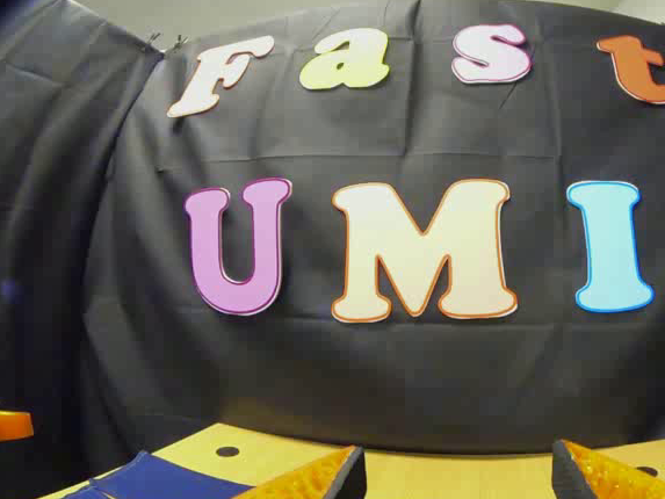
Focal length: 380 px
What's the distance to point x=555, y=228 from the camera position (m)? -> approximately 0.696m
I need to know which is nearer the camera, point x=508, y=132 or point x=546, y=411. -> point x=546, y=411
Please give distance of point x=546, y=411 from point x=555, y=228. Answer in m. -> approximately 0.462m
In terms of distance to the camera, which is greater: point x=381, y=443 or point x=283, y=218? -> point x=283, y=218
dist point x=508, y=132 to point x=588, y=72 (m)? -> approximately 0.354m
